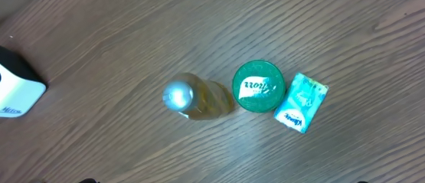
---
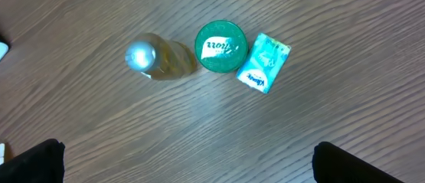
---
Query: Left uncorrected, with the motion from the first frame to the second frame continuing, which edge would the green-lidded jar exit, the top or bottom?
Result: top
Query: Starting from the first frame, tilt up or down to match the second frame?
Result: down
